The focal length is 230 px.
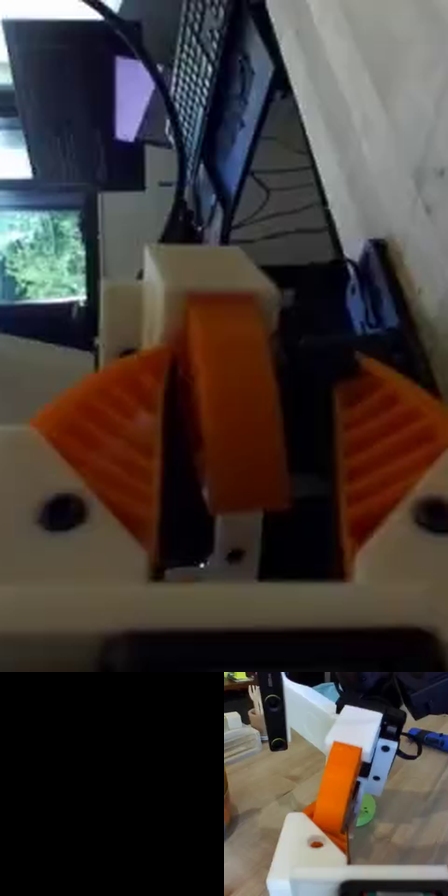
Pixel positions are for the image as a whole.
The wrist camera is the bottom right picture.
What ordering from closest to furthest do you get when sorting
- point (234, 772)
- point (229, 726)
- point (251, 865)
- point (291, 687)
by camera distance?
point (291, 687) → point (251, 865) → point (234, 772) → point (229, 726)

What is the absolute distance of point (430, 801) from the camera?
44.6 cm

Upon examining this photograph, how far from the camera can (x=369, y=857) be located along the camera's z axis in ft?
1.093

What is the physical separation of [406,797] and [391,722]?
286 mm

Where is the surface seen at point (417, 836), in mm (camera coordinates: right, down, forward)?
(136, 87, 369)

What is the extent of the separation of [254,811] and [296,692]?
228mm

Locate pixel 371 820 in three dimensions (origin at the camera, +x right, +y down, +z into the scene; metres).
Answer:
(0.063, 0.065, 0.393)

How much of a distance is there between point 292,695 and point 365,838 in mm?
235

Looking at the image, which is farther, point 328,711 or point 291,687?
point 291,687

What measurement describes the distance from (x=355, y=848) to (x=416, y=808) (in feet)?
0.510

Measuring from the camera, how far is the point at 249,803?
0.412 meters

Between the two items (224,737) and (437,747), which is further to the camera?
(437,747)

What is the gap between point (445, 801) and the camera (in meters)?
0.448

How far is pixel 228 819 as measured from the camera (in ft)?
1.131

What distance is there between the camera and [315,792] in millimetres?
446

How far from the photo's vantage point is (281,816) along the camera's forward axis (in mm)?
390

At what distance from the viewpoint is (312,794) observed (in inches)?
17.39
